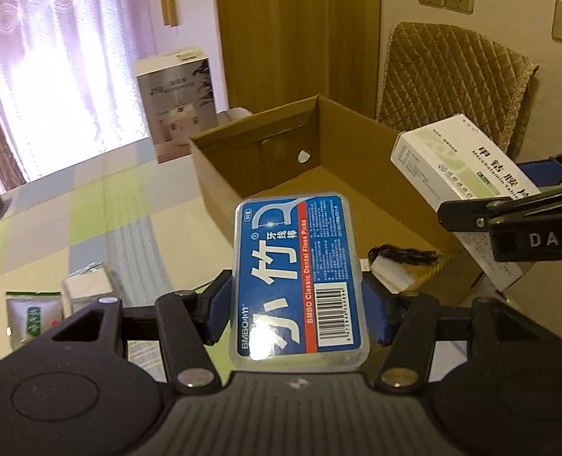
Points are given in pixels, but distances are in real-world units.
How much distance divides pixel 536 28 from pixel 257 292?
78.1 centimetres

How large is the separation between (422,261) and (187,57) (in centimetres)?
50.3

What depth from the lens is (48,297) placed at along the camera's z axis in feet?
1.234

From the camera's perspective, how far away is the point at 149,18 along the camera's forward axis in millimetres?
1188

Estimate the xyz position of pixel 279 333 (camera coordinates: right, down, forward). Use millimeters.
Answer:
(-1, 40, 127)

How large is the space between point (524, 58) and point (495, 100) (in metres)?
0.120

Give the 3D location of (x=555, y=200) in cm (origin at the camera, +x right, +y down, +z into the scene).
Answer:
(12.2, -0.9, 12.0)

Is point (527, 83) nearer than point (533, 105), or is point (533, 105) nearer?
point (527, 83)

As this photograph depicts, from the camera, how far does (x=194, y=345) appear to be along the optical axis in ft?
0.253

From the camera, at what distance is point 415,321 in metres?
0.085

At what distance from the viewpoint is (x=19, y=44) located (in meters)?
0.960

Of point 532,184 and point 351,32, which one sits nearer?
point 532,184

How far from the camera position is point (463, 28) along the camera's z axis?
2.044 feet

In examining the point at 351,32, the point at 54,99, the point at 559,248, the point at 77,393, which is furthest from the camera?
the point at 54,99

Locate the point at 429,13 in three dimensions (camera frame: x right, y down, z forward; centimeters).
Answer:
(37.8, -54.5, 71.0)

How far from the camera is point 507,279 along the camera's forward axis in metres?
0.168

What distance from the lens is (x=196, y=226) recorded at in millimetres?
493

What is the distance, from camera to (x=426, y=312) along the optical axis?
8.9 cm

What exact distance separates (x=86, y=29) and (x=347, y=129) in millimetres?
1252

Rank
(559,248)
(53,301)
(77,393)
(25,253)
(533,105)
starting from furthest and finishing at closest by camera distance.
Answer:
1. (533,105)
2. (25,253)
3. (53,301)
4. (559,248)
5. (77,393)

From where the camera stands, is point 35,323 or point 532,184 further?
point 35,323

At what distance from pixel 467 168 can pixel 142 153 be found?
2.043 ft

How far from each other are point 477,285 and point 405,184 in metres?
0.158
